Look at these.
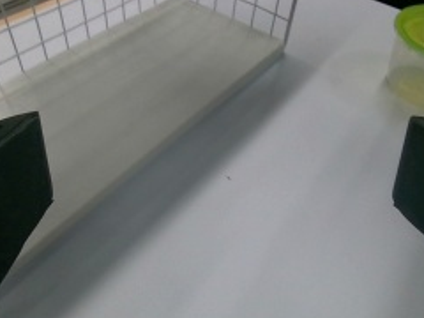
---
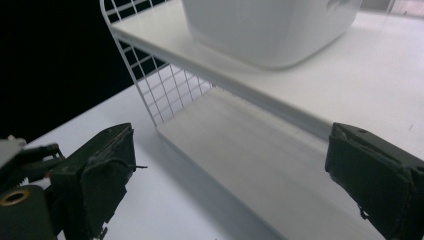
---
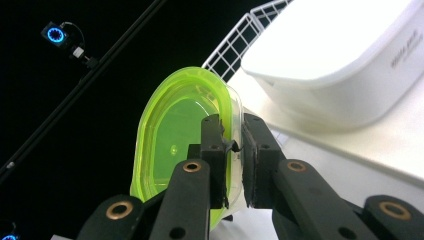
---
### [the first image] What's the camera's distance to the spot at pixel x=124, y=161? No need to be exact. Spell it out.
twenty-eight centimetres

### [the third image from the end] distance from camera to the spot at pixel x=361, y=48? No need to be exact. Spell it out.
forty-four centimetres

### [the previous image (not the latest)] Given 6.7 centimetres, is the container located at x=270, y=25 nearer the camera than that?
no

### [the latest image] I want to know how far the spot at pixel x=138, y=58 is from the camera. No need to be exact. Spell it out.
one hundred six centimetres

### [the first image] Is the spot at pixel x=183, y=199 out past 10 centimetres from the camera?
yes

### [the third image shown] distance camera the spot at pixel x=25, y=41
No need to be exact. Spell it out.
eighty-eight centimetres

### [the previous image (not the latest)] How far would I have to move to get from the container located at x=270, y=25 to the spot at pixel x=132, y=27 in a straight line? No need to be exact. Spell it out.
nineteen centimetres

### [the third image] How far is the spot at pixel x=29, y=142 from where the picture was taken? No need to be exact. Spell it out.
ninety-six centimetres

